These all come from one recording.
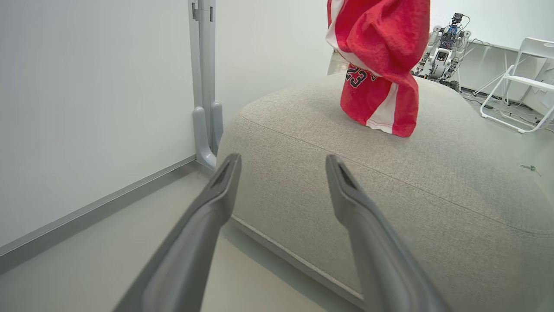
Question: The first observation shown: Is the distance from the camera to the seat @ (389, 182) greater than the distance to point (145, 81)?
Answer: No.

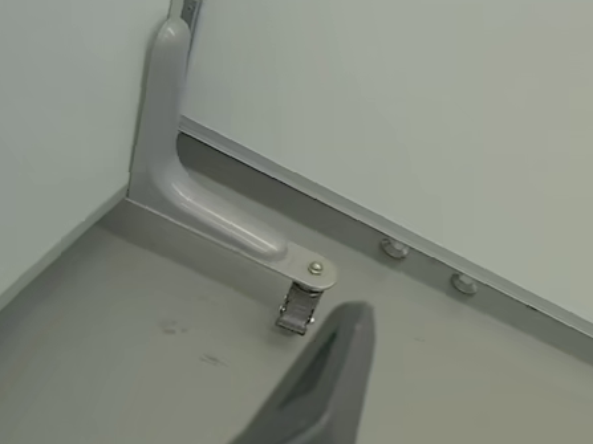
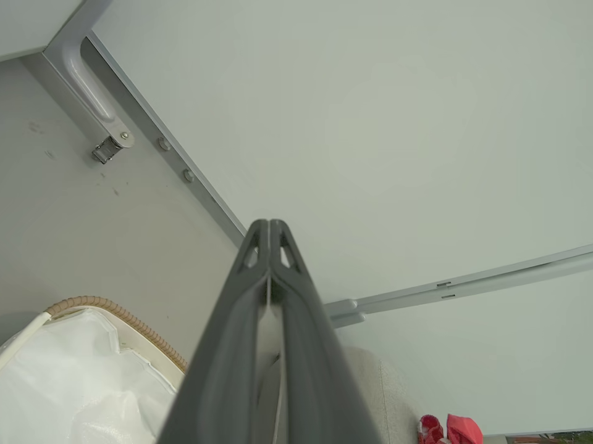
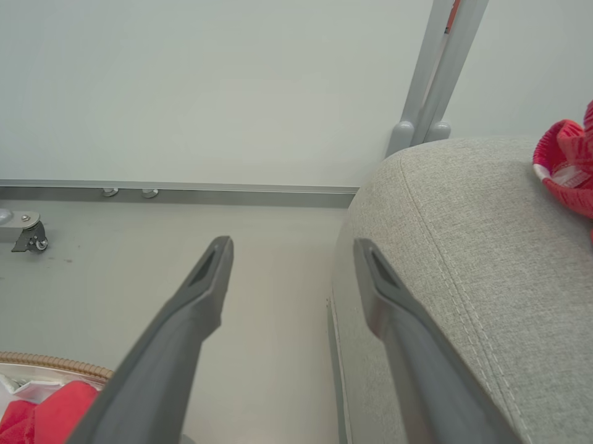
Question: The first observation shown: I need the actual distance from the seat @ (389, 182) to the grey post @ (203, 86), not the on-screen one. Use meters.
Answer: 0.556 m.

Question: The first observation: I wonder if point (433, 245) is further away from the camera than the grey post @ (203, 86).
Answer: No.

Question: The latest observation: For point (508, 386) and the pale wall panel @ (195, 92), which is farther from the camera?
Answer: The pale wall panel @ (195, 92).

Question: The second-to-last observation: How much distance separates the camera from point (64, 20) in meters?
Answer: 0.402 m.

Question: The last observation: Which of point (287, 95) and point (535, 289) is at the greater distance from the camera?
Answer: Point (287, 95).

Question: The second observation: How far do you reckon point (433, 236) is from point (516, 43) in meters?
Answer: 0.244 m.

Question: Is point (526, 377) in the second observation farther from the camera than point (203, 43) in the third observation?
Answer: Yes.

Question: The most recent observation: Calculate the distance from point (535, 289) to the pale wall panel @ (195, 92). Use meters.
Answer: 0.546 m.

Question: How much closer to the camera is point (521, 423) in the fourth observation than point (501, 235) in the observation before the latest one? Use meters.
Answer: 0.599 m.

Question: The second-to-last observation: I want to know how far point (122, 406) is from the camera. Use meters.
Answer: 0.416 m.

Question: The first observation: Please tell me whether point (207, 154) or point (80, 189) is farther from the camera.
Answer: Point (207, 154).

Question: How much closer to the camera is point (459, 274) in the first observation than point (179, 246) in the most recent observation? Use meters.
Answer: 0.384 m.

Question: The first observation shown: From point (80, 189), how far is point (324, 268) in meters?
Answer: 0.529 m.

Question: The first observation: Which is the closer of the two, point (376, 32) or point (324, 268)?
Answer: Point (376, 32).

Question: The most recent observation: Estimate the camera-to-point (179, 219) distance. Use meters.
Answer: 0.692 m.

